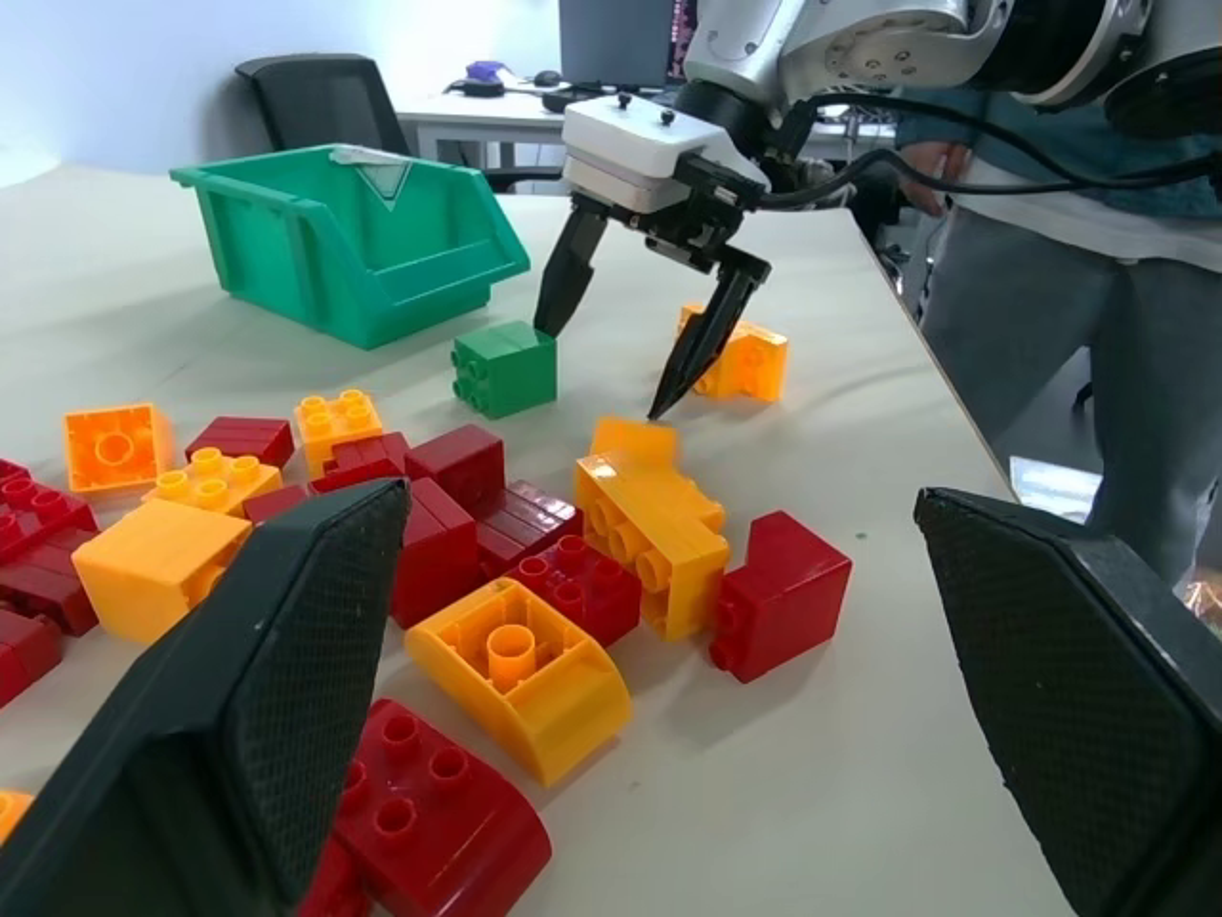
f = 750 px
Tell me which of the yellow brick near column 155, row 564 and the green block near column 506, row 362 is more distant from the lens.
green block
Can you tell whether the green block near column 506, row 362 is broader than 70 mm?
No
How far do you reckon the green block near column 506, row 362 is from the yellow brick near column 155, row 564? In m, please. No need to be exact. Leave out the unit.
0.17
